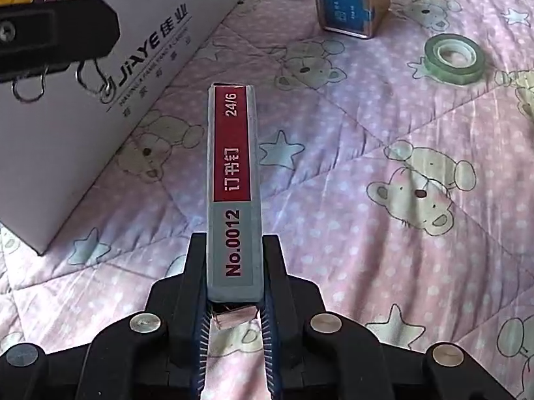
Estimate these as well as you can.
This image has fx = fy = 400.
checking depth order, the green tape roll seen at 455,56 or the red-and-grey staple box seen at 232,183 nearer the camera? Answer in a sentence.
Comparing how far the green tape roll seen at 455,56 and the red-and-grey staple box seen at 232,183 are from the camera, the nearer is the red-and-grey staple box.
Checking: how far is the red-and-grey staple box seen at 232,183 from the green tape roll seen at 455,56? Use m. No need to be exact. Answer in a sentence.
Between the red-and-grey staple box seen at 232,183 and the green tape roll seen at 455,56, the distance is 0.24 m.
